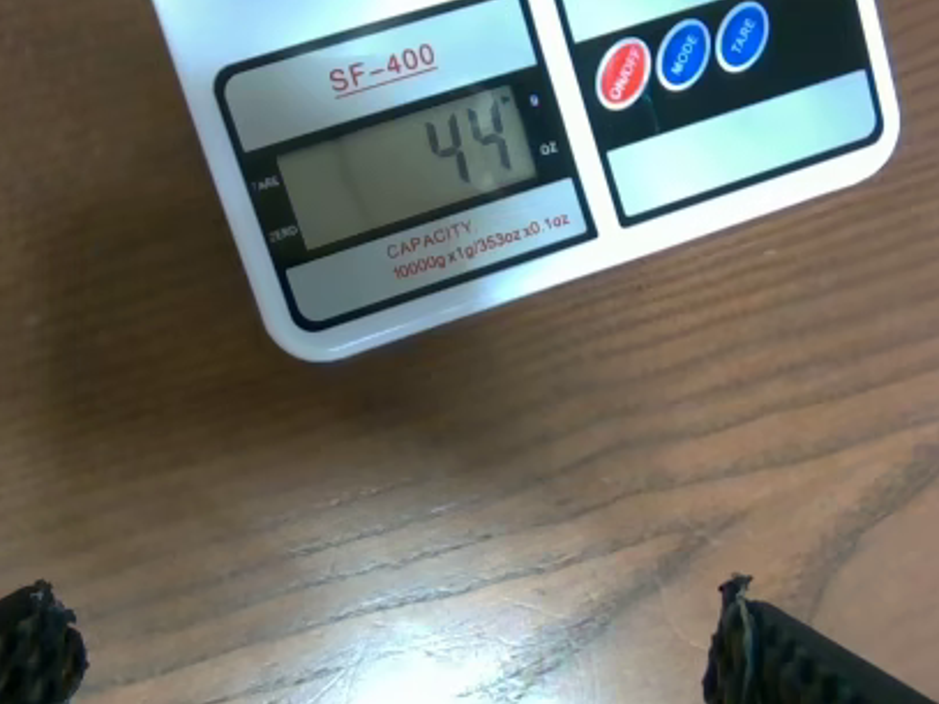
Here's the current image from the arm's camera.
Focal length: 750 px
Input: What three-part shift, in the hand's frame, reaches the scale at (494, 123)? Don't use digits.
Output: Two centimetres to the right; five centimetres up; nine centimetres forward
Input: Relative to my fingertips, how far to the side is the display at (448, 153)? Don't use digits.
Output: One centimetre to the right
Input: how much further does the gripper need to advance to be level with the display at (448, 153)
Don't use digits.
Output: Nine centimetres
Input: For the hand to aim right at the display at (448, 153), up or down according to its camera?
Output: Up
